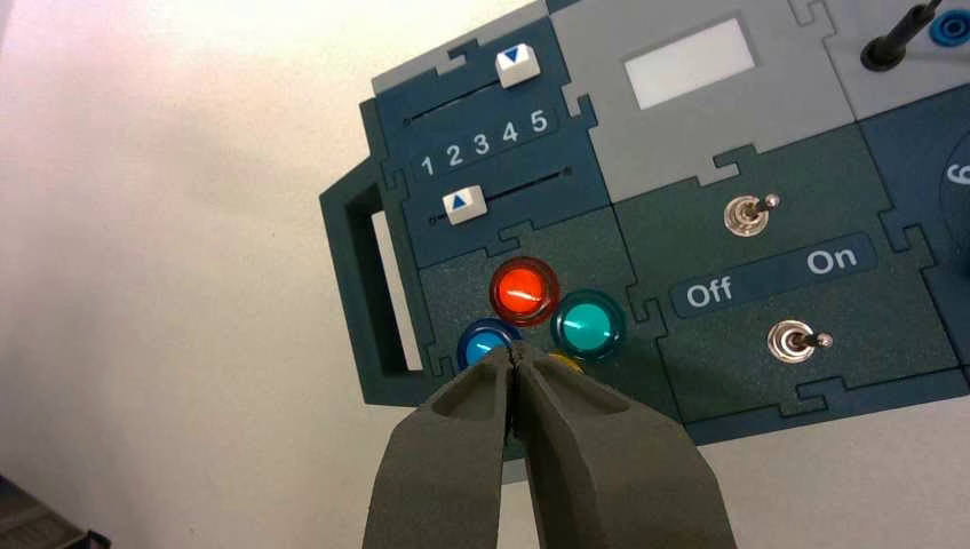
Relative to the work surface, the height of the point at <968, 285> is 0.087m.
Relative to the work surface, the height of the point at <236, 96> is 0.000m.
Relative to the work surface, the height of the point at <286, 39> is 0.000m.
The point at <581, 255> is 0.086m above the work surface.
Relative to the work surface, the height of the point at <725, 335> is 0.086m.
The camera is 0.307m above the work surface.
